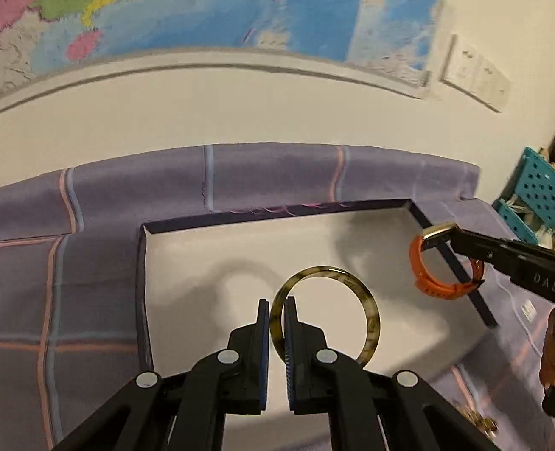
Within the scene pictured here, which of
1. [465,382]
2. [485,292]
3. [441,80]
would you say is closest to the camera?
[465,382]

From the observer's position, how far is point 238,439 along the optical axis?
12.2 cm

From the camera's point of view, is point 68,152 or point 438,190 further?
point 438,190

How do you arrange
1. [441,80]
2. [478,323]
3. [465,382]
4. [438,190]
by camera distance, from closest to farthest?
[465,382] < [478,323] < [441,80] < [438,190]

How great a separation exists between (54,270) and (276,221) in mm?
220

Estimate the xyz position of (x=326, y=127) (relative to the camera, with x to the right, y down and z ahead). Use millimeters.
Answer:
(62, -126, 315)

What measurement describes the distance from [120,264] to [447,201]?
463 millimetres

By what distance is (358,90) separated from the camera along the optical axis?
288 millimetres

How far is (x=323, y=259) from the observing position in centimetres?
24.0

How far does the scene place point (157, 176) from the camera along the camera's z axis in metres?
0.257

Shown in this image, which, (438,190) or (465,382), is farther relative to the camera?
(438,190)

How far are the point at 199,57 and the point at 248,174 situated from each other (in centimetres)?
14.4

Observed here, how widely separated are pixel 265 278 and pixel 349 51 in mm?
265

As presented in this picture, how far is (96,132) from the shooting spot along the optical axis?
21.7 centimetres

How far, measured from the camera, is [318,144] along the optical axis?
0.320 metres

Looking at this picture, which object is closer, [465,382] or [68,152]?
[465,382]

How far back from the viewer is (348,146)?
1.096 feet

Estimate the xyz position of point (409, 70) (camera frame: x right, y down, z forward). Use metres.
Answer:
(0.180, -0.216, 0.278)

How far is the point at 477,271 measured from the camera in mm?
167

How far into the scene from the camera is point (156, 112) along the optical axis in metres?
0.233

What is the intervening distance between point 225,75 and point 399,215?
0.261m

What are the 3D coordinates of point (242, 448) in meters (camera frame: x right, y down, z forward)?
(-0.022, 0.139, 0.117)

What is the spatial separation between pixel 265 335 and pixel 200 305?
11.4 centimetres
